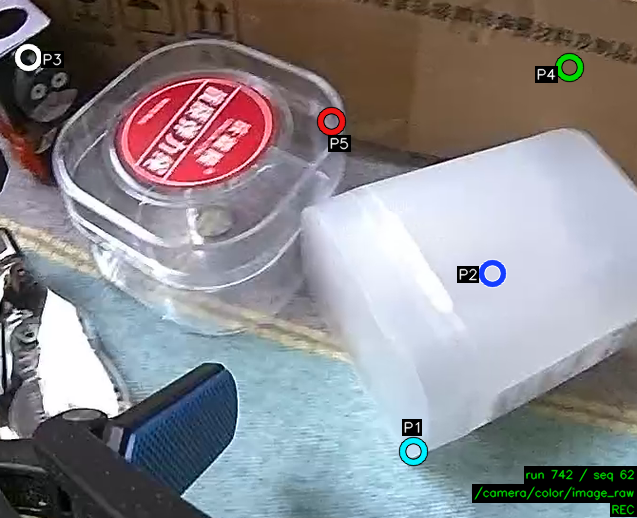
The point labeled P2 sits 15.7 cm from the camera.
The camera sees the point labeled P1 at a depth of 17.0 cm.
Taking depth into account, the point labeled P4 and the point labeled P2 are 6.8 cm apart.
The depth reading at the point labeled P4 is 18.2 cm.
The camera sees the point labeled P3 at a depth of 20.5 cm.
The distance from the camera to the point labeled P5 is 19.4 cm.
